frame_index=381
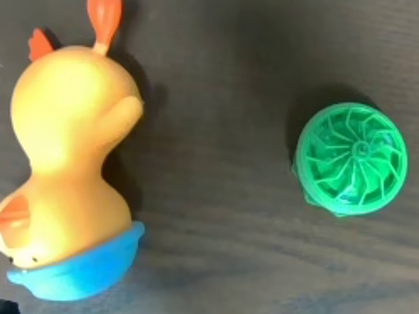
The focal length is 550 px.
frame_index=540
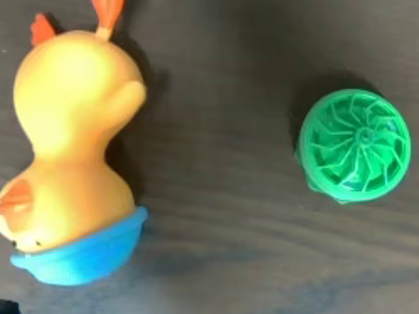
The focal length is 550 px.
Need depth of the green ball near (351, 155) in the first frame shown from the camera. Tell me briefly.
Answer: 243 mm.
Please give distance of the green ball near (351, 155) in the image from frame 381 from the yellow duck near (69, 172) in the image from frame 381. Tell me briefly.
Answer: 118 mm or so.
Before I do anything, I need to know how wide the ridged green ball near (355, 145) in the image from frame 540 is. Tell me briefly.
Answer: Around 53 mm across.
